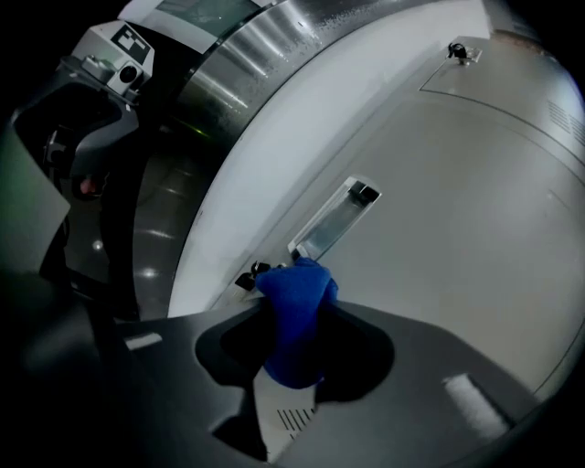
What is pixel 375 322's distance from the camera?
0.06 metres

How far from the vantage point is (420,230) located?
7.4cm

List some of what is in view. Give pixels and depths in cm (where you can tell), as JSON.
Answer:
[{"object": "door", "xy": [440, 210]}, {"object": "clear holder", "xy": [333, 219]}, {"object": "lock", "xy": [251, 273]}, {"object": "blue cloth", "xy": [295, 311], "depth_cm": 7.8}]

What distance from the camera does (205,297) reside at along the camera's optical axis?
0.27 meters

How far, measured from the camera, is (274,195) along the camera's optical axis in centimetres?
20.7

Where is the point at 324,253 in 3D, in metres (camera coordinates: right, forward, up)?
(0.029, 0.123, -0.020)

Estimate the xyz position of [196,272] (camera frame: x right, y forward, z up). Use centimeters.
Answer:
(-18.5, 22.8, -7.8)

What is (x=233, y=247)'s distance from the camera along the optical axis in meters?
0.23

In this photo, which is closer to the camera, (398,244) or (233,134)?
(398,244)

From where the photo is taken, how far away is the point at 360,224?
0.11m

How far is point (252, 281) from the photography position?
0.16 m

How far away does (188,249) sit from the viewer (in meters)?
0.20

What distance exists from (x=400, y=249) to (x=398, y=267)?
1.2 centimetres

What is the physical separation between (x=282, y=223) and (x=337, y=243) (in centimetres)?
8.8

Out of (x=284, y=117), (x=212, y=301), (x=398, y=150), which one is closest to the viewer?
(x=398, y=150)

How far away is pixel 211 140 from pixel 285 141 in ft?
0.31

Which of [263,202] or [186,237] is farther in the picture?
[263,202]

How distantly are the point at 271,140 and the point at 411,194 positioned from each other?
0.17 meters
